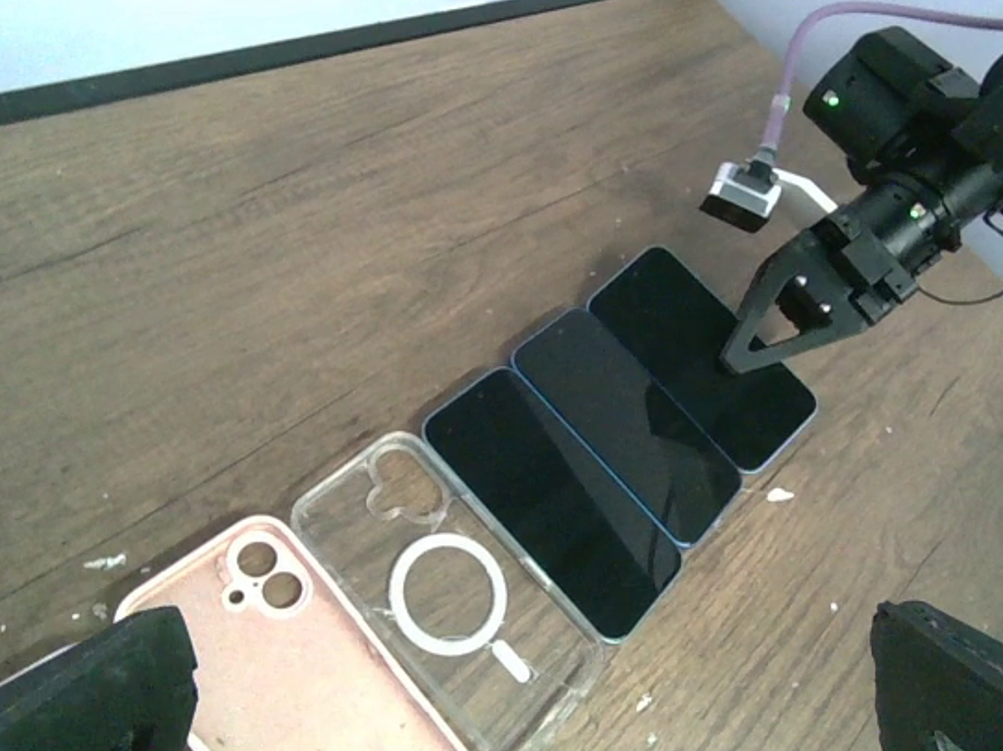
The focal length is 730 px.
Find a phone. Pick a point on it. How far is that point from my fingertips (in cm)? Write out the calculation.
Where the fingertips would meet: at (530, 649), depth ≈ 9.5 cm
Phone: at (656, 306), depth ≈ 47.0 cm
Ahead = object depth − fingertip depth = 47.0 − 9.5 = 37.5 cm
Right of the fingertips ≈ 8.4 cm
Down from the fingertips ≈ -8.6 cm
Total distance = √(ahead² + right² + down²) = √(37.5² + 8.4² + (-8.6)²) = 39.4 cm
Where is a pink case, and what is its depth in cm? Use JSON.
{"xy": [315, 729], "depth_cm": 28.7}
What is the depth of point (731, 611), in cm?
38.9
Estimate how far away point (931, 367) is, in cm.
56.4
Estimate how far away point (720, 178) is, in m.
0.442
